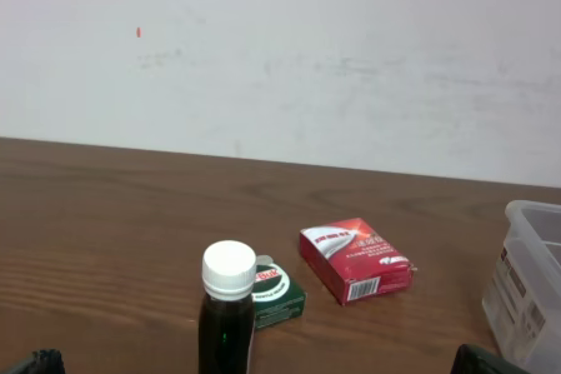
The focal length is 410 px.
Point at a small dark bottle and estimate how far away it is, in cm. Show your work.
Pixel: (230, 259)
Endpoints: (199, 325), (254, 326)
Apparent span = sqrt((254 - 199)**2 + (326 - 325)**2) = 55 px
Physical span ~ 3.1 cm
Distance from the camera = focal length * physical span / apparent span = 410 * 3.1 / 55 = 23.1 cm
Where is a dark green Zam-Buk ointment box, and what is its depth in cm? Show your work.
Pixel: (278, 293)
Endpoints: (276, 264), (281, 320)
Apparent span = sqrt((281 - 276)**2 + (320 - 264)**2) = 56 px
Physical span ~ 4.7 cm
Distance from the camera = focal length * physical span / apparent span = 410 * 4.7 / 56 = 34.4 cm
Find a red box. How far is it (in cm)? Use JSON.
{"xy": [364, 270], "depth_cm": 34.9}
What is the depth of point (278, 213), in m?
0.485
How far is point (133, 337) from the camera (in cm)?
31.2
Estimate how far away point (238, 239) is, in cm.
43.3
